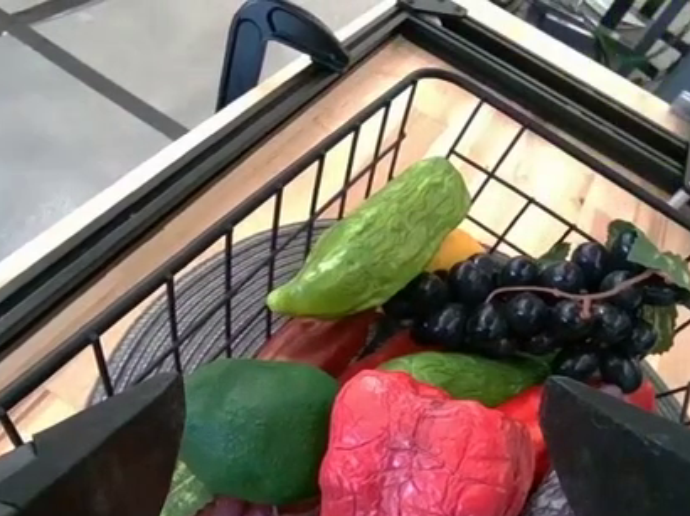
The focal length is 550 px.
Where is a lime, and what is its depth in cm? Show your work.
Pixel: (254, 427)
Edge pixels: (249, 500), (264, 360)
Apparent size = √((264 − 249)² + (500 − 360)²) = 141 px
Actual size ≈ 4.5 cm
Depth = focal length × actual size / apparent size = 550 × 4.5 / 141 = 17.6 cm
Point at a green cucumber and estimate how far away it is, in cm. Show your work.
Pixel: (371, 244)
Edge pixels: (345, 217), (401, 286)
Apparent size = √((401 − 345)² + (286 − 217)²) = 89 px
Actual size ≈ 4.0 cm
Depth = focal length × actual size / apparent size = 550 × 4.0 / 89 = 24.7 cm
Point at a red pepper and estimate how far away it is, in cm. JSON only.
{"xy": [423, 479], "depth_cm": 14.6}
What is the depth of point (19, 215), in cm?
130.8
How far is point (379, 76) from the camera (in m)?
0.491
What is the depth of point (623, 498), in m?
0.083
